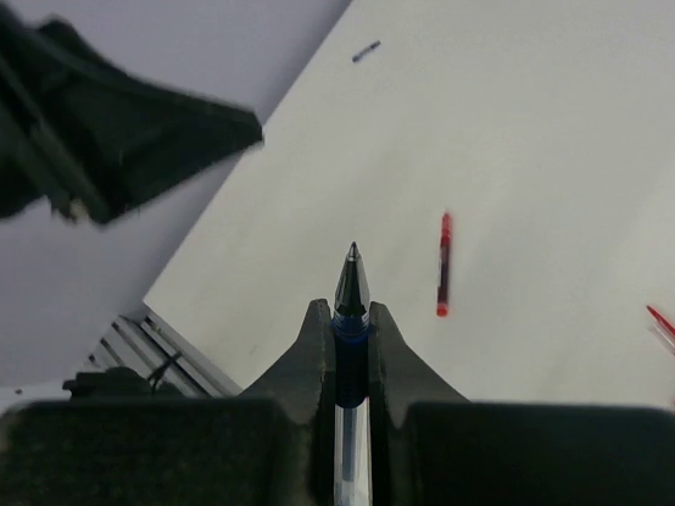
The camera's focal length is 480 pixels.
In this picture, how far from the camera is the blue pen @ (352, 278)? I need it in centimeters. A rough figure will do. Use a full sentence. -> The depth of the blue pen @ (352, 278) is 11 cm.
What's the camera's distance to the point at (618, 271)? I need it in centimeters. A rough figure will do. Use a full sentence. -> The point at (618, 271) lies at roughly 38 cm from the camera.
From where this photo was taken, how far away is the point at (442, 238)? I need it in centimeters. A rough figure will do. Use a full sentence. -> The range from the camera to the point at (442, 238) is 48 cm.
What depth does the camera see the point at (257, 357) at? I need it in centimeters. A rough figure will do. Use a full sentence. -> From the lens, the point at (257, 357) is about 56 cm away.
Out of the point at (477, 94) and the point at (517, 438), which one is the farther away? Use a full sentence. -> Between the point at (477, 94) and the point at (517, 438), the object deeper in the scene is the point at (477, 94).
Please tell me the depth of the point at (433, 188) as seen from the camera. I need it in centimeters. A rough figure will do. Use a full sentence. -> Along the camera's viewing axis, the point at (433, 188) is 53 cm out.
